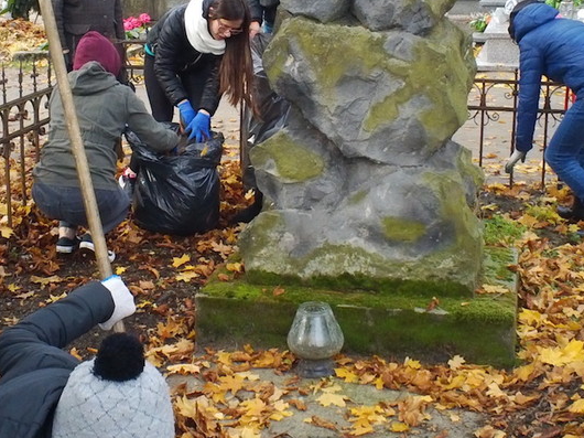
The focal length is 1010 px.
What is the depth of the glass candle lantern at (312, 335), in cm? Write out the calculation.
Edges: (315, 302), (315, 378)
True size ≈ 29.7 cm
Apparent size = 378 - 302 = 76 px
Distance from the camera = focal length · true size / apparent size = 1010 · 29.7 / 76 = 394.7 cm
